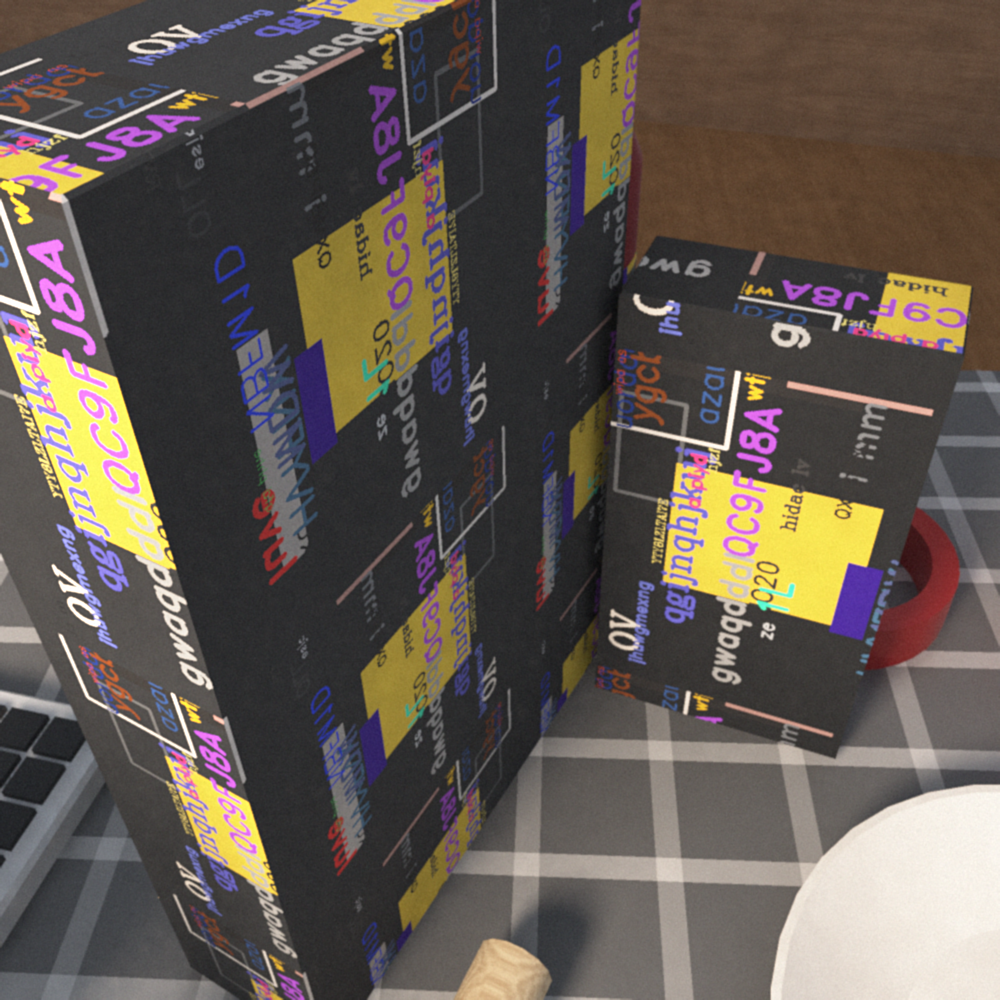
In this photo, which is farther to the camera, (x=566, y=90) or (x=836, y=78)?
(x=836, y=78)

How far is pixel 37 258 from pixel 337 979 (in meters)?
0.239

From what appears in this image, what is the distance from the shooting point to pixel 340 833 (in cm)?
27.9

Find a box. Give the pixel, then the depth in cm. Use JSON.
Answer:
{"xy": [765, 479], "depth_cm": 33.3}

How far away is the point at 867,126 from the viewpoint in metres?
2.746

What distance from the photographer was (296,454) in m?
0.205

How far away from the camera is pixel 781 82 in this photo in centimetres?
274.7

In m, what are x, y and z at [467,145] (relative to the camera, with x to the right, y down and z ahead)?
(-0.007, -0.076, 0.224)

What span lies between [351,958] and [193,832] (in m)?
0.081

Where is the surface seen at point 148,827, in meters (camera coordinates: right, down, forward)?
(-0.094, 0.088, 0.280)

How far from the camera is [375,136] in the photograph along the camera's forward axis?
195 millimetres

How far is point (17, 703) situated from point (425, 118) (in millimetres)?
314

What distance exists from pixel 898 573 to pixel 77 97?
0.411 meters

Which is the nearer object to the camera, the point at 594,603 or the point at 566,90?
the point at 566,90

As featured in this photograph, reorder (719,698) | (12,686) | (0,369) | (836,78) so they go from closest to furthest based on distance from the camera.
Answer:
(0,369) < (719,698) < (12,686) < (836,78)

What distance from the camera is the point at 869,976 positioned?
0.330m

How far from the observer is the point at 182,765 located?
24.0cm

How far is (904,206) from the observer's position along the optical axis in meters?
2.494
